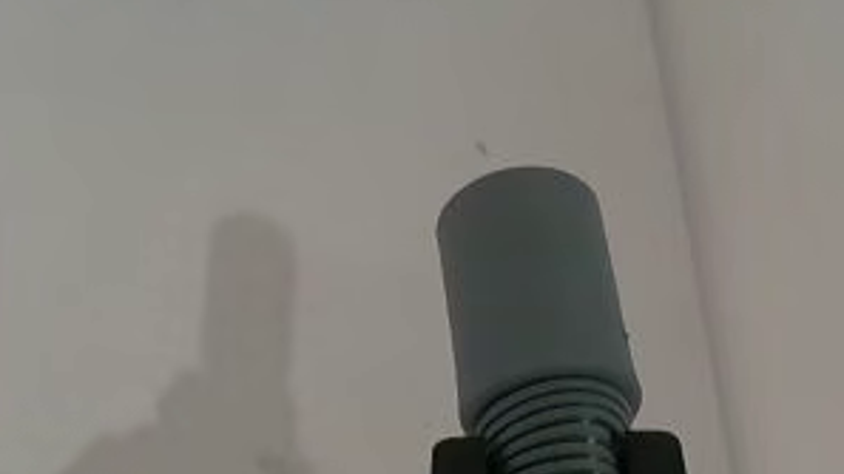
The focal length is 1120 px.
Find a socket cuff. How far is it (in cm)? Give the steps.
Location: (535, 279)
Endpoints: (448, 308), (614, 286)
Size in pixels = √((614 − 448)² + (308 − 286)²) = 167 px
Real size ≈ 2.6 cm
Distance = focal length × real size / size in pixels = 1120 × 2.6 / 167 = 17.4 cm
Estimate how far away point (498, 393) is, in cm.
16.5
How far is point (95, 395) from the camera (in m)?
0.272
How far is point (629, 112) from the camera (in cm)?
44.4
